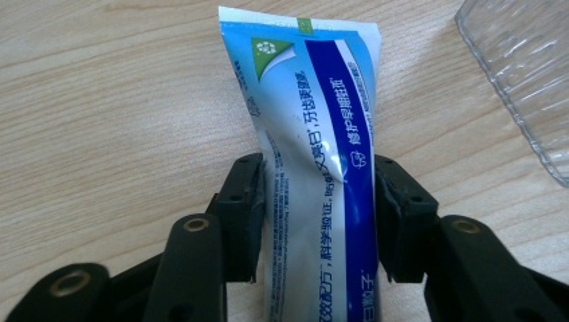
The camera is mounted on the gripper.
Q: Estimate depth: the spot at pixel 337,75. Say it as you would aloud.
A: nine centimetres
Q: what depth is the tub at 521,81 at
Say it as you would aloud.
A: ten centimetres
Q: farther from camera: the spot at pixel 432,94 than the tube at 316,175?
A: yes
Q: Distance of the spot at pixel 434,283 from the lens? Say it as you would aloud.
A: seven centimetres
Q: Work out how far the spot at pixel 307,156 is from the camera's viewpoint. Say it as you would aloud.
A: eight centimetres
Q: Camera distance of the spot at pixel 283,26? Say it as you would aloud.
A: ten centimetres
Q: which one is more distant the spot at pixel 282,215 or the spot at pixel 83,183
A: the spot at pixel 83,183
